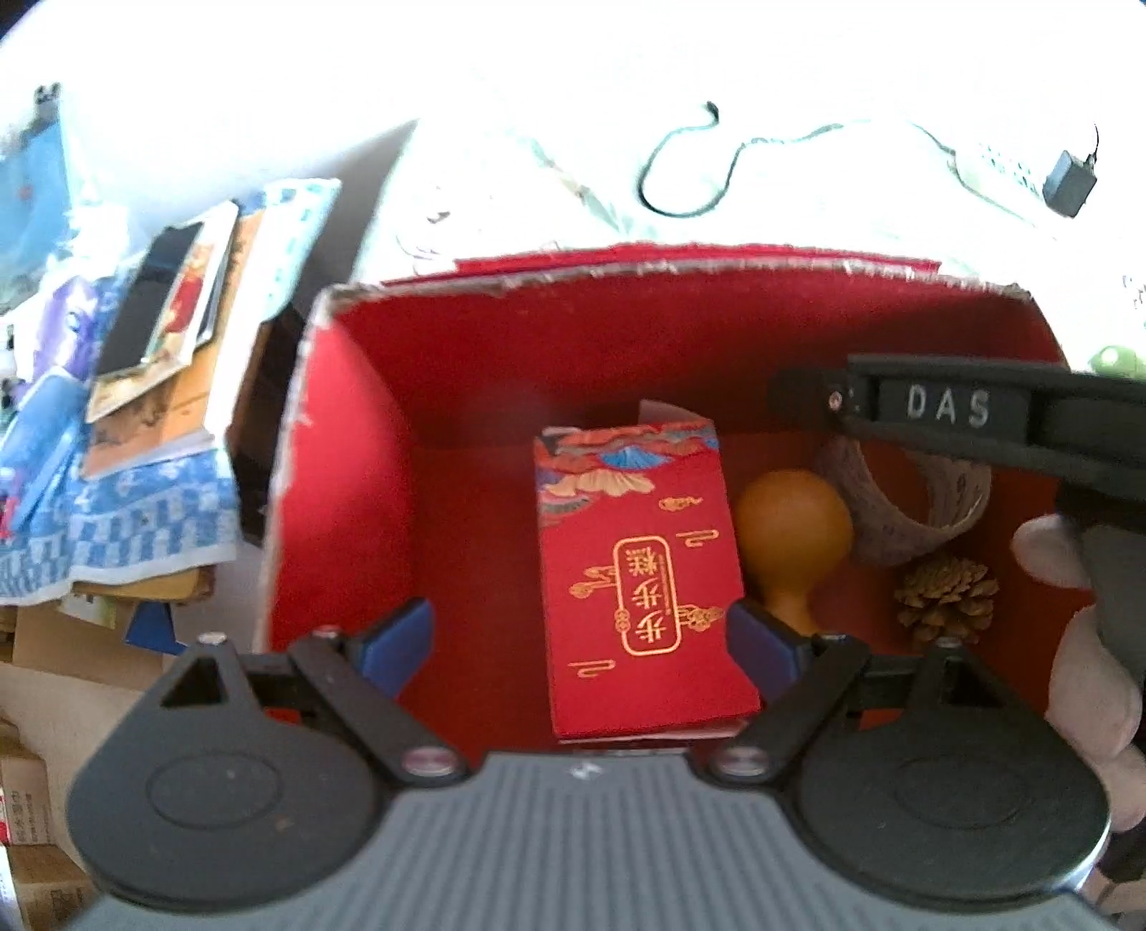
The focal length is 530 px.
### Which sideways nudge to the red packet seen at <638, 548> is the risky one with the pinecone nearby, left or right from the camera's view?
right

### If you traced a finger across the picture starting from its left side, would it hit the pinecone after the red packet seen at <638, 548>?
yes

